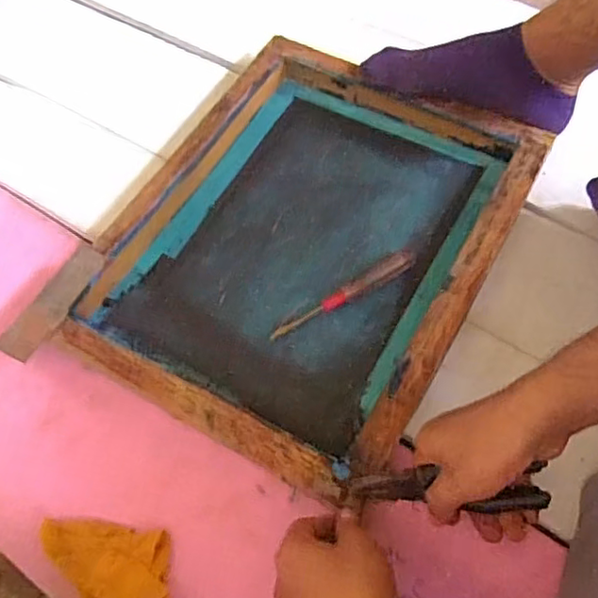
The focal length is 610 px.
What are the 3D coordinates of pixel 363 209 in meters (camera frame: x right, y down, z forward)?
(0.071, -0.098, 0.674)

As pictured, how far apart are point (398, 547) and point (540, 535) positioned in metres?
0.118

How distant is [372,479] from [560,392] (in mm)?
166

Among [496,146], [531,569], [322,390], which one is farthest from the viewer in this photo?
[496,146]

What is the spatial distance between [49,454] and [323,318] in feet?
0.913

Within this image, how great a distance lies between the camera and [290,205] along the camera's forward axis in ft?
2.239

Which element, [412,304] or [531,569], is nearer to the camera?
[531,569]

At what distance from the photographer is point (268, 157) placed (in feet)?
2.311

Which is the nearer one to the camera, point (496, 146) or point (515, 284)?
point (515, 284)

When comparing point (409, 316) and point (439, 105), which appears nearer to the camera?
point (409, 316)

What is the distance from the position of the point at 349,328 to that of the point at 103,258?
0.250m

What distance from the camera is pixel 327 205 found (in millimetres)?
679

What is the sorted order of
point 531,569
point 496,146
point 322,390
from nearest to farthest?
point 531,569 → point 322,390 → point 496,146

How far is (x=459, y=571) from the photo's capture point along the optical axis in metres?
0.502

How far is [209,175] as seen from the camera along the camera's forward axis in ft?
2.233

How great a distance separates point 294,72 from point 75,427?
18.25 inches

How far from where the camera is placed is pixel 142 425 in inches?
21.84

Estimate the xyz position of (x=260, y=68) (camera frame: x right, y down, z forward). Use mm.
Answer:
(-45, -269, 716)

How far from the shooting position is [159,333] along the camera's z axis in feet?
1.992

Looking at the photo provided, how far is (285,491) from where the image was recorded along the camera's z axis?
530 mm

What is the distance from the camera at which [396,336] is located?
1.944 feet

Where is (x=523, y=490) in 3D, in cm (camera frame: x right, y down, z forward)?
(17.1, 14.5, 46.6)

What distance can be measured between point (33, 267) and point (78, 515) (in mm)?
279
